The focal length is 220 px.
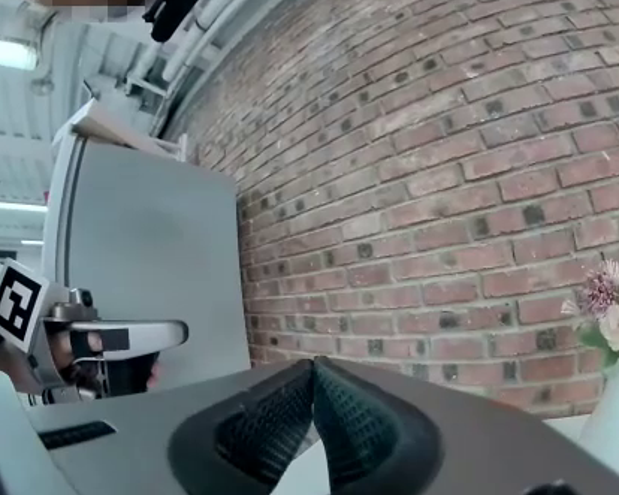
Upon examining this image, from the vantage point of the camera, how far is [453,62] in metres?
0.405

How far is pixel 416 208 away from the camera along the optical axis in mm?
476

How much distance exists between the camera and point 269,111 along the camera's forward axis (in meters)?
0.833

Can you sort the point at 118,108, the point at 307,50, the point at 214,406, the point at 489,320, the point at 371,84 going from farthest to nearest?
the point at 118,108 > the point at 307,50 > the point at 371,84 > the point at 489,320 > the point at 214,406

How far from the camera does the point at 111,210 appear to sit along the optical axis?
473 millimetres

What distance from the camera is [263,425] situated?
0.216 ft

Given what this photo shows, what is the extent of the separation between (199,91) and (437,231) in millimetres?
1871

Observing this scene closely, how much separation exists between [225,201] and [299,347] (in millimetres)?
553

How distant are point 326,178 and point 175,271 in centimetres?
50.9

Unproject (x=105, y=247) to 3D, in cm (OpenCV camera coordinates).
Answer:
(-50.5, 0.2, 45.2)

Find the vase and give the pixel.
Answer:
(616, 422)

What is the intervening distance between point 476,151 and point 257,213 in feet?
2.316

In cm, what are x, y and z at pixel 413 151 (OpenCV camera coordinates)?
(24.7, -22.7, 48.5)

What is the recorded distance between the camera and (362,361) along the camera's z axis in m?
0.540

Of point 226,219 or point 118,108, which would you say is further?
point 118,108

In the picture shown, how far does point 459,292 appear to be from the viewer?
1.350 feet

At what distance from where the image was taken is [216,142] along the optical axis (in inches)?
43.90

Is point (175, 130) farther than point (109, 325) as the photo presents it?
Yes
